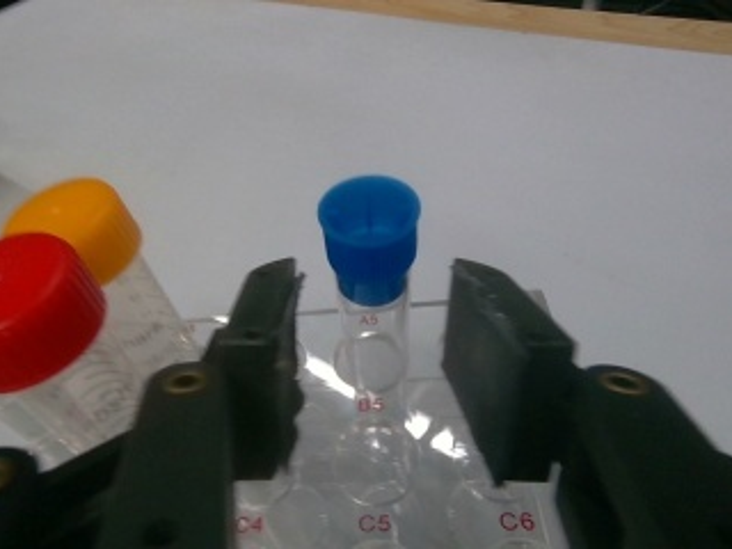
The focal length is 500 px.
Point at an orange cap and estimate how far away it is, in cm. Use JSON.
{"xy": [76, 211], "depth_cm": 8.3}
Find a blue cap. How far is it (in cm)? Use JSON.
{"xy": [369, 204], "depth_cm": 6.7}
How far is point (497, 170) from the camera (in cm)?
26.4
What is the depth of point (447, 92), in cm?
32.4
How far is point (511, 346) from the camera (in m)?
0.07
